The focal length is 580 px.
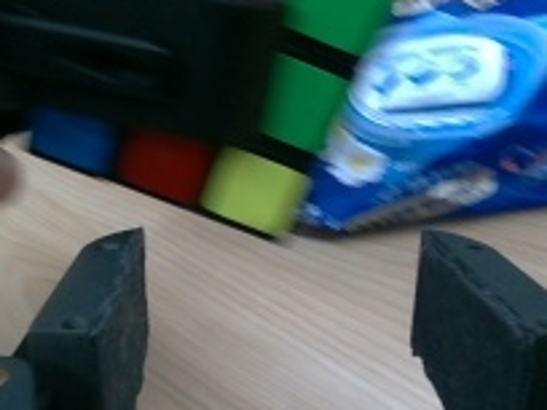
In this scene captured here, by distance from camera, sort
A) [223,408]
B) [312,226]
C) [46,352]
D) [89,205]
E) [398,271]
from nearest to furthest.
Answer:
[46,352] → [223,408] → [398,271] → [312,226] → [89,205]

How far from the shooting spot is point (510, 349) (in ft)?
0.239

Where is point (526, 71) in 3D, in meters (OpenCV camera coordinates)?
(0.110, -0.058, 0.265)

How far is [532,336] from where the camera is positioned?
0.230 ft

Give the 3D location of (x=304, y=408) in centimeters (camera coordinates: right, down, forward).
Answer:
(1.0, 7.0, 19.7)

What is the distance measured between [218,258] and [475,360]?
194 mm

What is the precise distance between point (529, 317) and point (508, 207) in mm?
178

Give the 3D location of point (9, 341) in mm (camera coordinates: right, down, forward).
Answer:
(-124, 64, 262)

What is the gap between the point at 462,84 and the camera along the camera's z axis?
0.266 metres

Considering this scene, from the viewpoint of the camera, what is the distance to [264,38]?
91 mm

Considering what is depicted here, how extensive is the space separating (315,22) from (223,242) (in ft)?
0.615

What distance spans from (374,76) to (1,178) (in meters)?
0.193

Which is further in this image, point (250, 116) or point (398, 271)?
point (398, 271)

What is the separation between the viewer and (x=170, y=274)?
0.269 meters

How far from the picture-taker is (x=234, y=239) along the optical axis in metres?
0.276

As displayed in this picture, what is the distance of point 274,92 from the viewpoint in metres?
0.101

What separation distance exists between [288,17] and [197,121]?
23mm

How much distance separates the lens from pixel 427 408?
18.6 centimetres

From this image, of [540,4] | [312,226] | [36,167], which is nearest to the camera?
[312,226]

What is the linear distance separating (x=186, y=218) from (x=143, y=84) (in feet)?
0.702

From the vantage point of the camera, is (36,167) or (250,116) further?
(36,167)

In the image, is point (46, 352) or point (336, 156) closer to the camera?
point (46, 352)

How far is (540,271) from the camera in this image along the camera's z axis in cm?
21.7
